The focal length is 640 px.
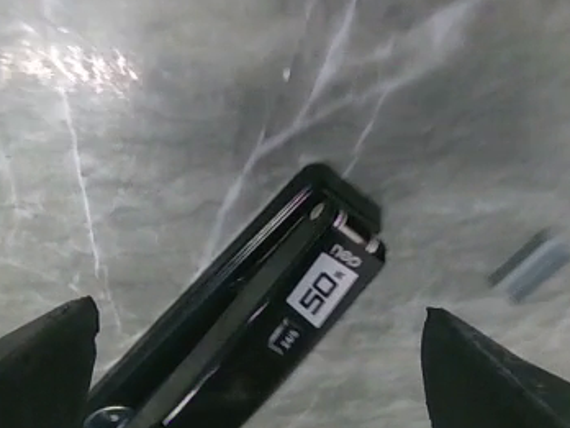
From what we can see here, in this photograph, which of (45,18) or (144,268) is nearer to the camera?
(45,18)

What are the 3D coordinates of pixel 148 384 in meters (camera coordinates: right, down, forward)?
(-0.050, 0.063, 0.233)

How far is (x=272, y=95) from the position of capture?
19.4 centimetres

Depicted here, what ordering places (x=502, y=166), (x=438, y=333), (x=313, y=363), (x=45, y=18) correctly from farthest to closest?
(x=313, y=363) → (x=502, y=166) → (x=45, y=18) → (x=438, y=333)

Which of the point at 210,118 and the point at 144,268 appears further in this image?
the point at 144,268

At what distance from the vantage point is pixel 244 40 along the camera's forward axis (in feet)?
0.611

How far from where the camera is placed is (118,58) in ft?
0.616

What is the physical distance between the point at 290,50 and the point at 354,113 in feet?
0.091

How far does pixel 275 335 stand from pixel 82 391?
6.4 cm

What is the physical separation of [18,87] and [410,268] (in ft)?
0.457

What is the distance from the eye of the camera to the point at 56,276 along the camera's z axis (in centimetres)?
22.3

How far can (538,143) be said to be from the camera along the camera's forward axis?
20.3cm

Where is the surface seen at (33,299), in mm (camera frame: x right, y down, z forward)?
(-90, 31, 228)

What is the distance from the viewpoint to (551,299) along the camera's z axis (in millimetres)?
232

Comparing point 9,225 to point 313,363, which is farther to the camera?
point 313,363

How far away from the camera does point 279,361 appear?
18.8 cm

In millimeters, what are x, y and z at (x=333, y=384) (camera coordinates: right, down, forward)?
(19, 67, 249)

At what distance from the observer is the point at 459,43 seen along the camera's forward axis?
0.188 meters

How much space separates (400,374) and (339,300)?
7.8 centimetres

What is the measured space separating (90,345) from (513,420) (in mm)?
95

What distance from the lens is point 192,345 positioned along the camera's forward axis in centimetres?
22.4

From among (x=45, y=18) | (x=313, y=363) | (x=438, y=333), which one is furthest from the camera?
(x=313, y=363)
